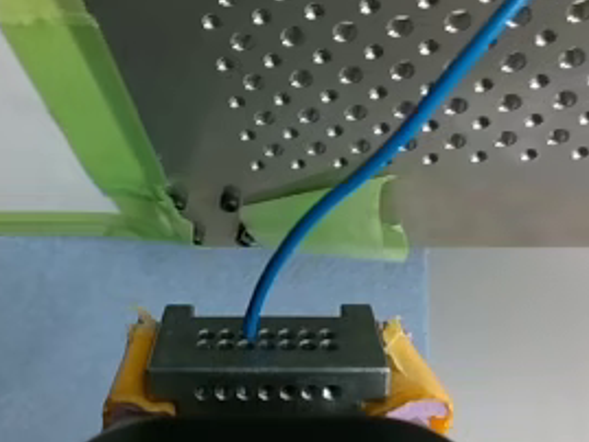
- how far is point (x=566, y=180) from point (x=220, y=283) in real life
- That's roughly 22.2cm.
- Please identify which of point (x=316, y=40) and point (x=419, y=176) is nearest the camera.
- Point (x=316, y=40), by the look of it.
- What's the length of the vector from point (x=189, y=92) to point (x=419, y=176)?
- Straight line: 11.4cm.
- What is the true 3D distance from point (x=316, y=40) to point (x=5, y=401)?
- Close to 42.8cm.
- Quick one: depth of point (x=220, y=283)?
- Roughly 43.5cm.
